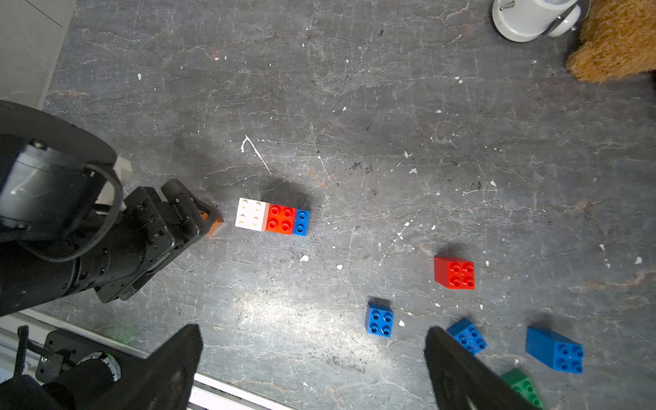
Prompt: From the camera's view, a person staring at the white square studded plastic brick @ <251, 209> hears 'look at the green long brick @ <516, 379>'. Which way do they turn, right or left?
Response: right

Prompt: Which way, left or right in the image, would the green long brick @ <516, 379> be shoved if the white square studded plastic brick @ <251, 209> were pushed straight into it?
Response: right

